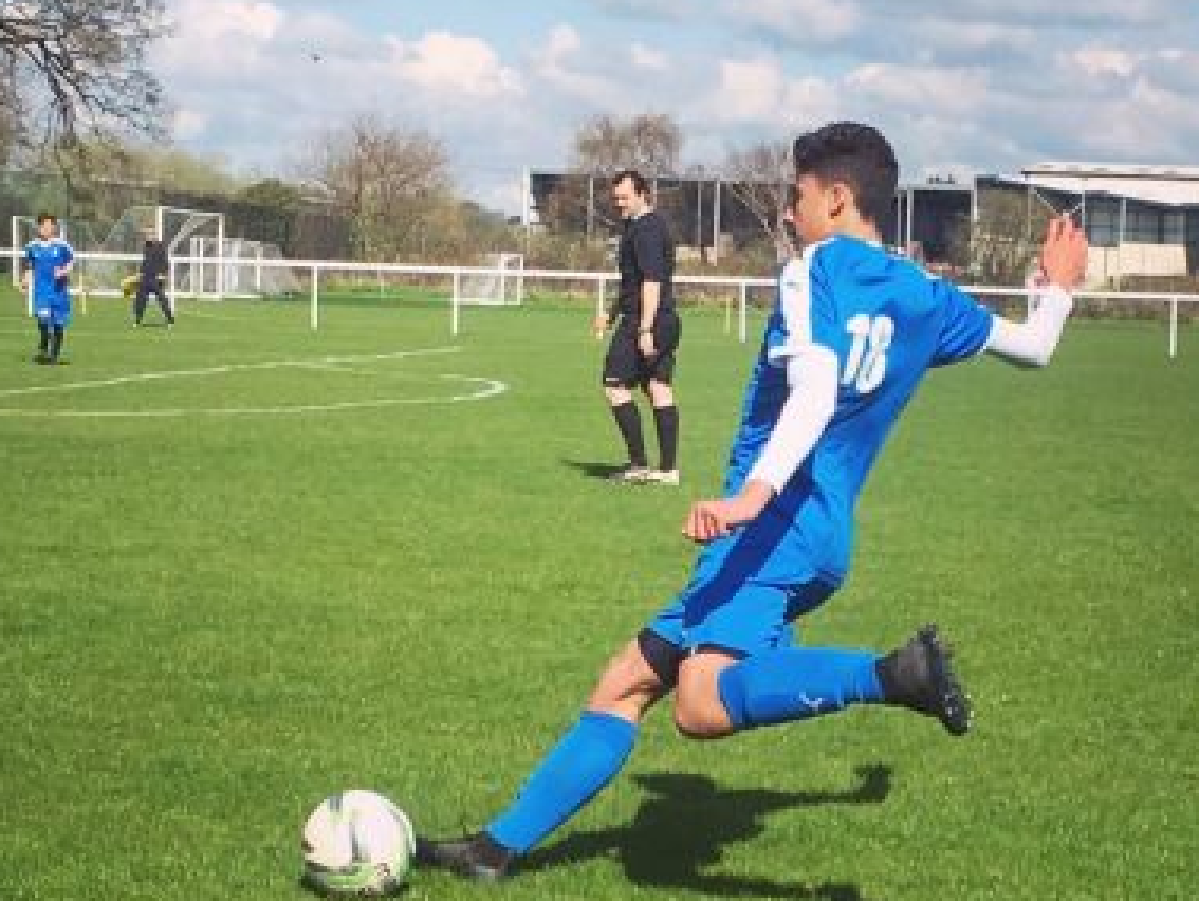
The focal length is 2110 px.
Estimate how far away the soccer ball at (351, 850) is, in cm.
537.9
